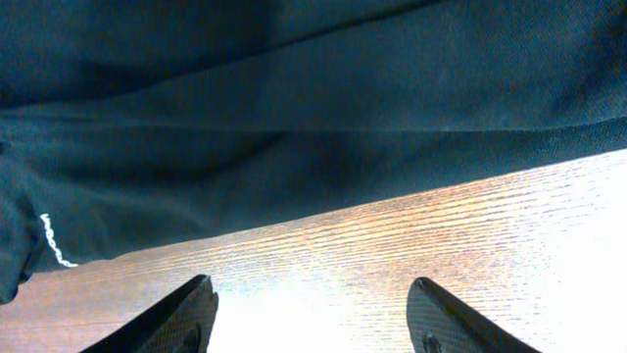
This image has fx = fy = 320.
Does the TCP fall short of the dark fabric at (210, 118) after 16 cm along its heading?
no
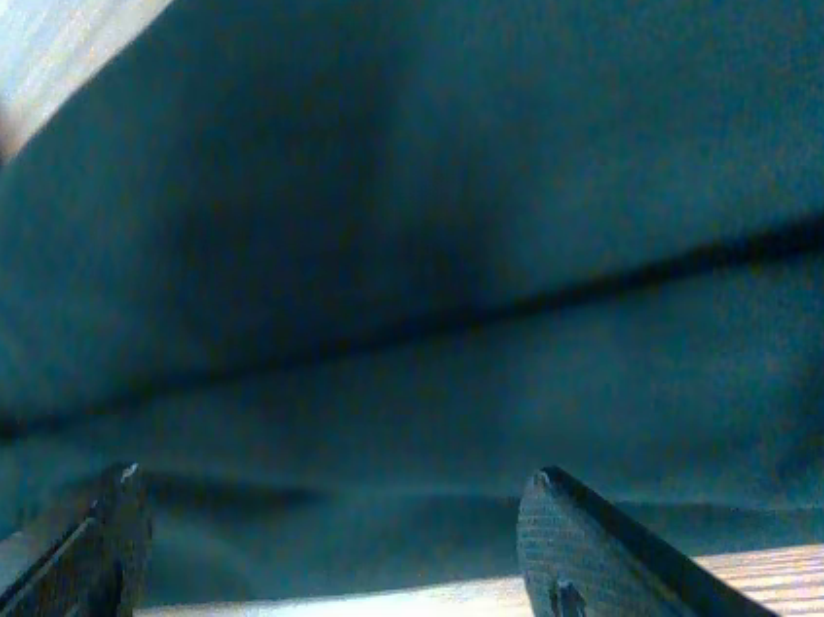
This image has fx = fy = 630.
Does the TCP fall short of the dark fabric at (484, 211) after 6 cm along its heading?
yes
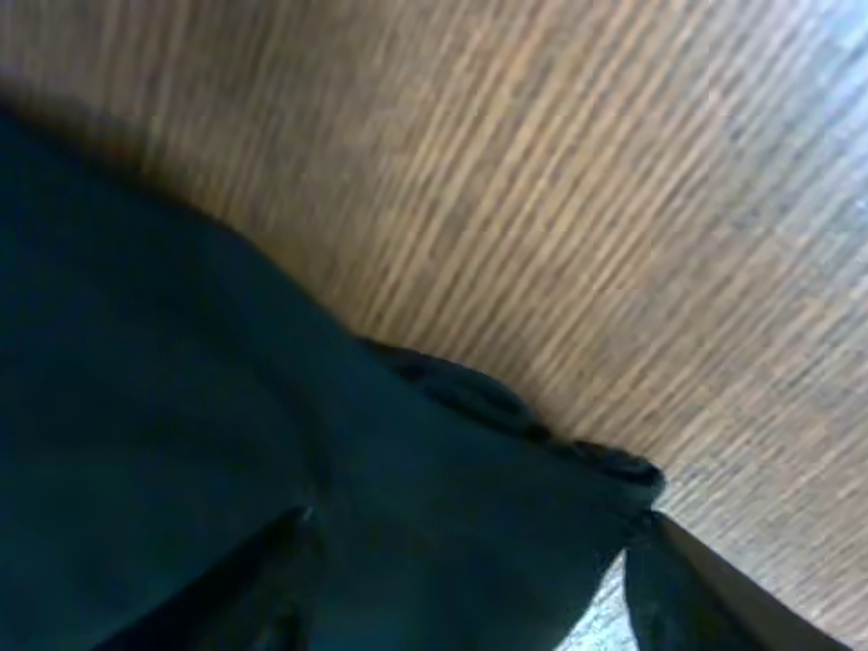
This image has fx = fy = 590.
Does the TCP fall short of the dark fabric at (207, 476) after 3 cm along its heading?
no
